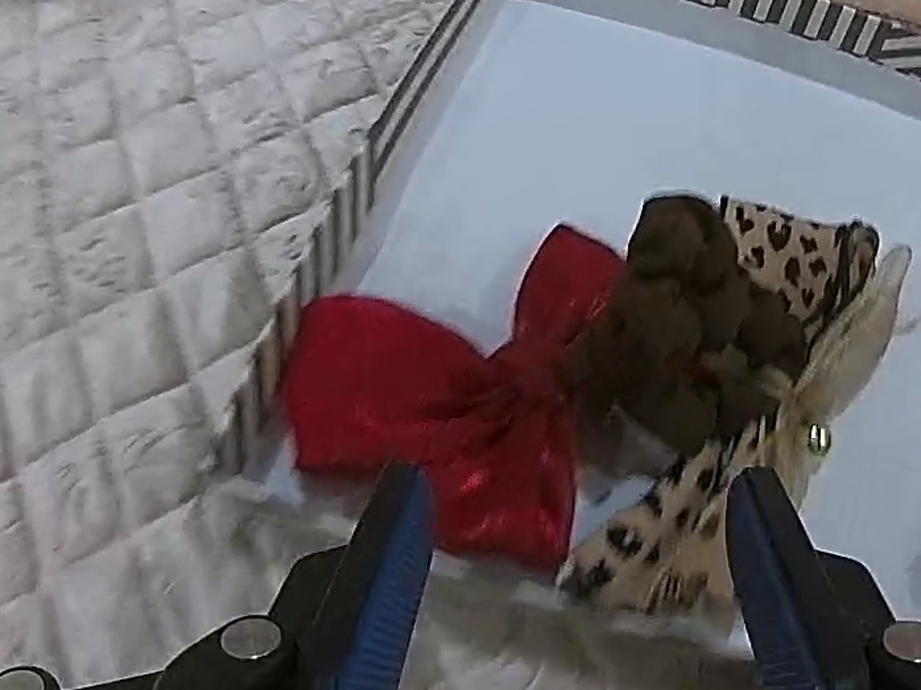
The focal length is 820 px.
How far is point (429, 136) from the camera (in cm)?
25.8
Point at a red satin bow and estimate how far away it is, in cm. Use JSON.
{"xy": [384, 381], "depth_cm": 18.5}
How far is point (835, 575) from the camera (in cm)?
8.9
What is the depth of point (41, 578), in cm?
17.1
